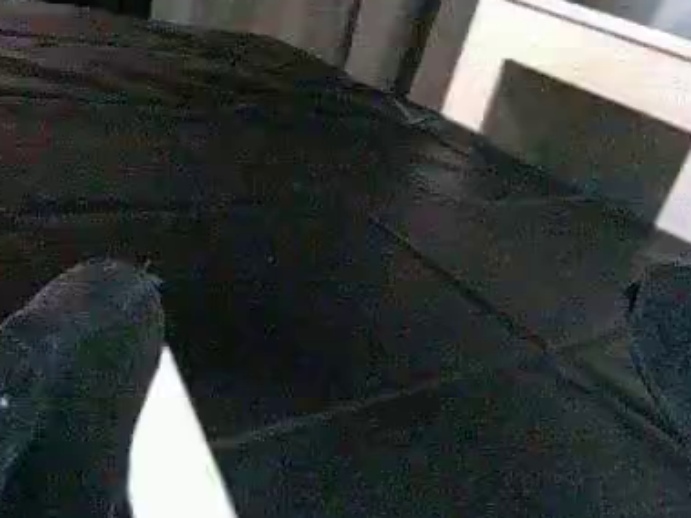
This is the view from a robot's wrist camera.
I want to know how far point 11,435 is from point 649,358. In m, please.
0.071
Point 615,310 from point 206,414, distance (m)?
0.288
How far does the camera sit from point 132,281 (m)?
0.088
